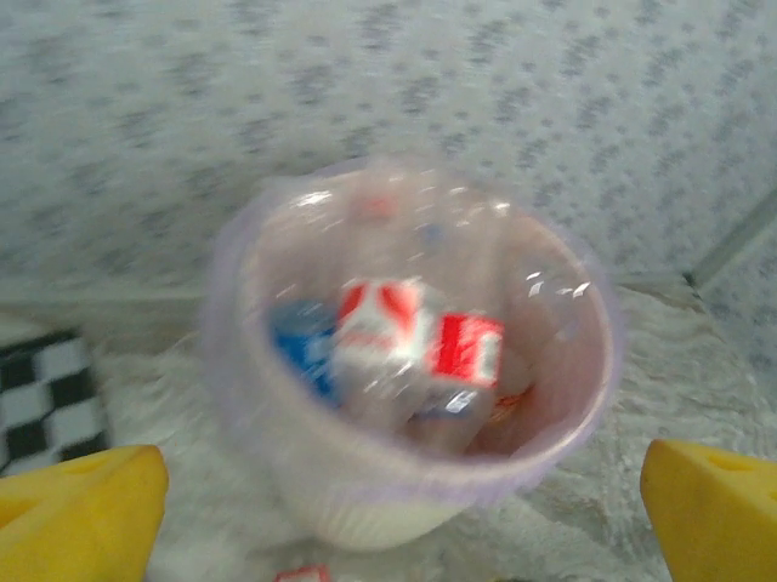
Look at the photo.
**Question:** how much further forward from fingertips to the bin at (591, 363)
**Answer:** 209 millimeters

**Question:** Which way, and how far, should the hand shift sideways to be centered on the bin at (591, 363)?
**Answer:** Right 133 millimeters

